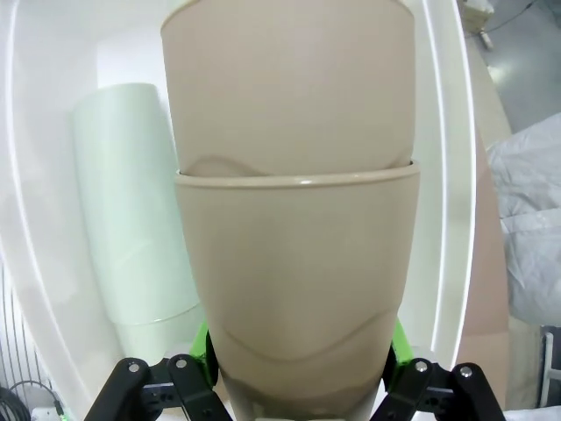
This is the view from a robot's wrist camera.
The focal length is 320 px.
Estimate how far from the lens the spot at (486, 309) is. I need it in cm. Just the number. 40
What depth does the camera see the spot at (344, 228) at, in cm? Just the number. 6
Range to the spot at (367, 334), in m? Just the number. 0.08
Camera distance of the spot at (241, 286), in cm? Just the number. 7
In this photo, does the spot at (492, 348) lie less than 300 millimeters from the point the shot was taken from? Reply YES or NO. NO
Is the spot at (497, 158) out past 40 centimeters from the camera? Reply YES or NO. YES
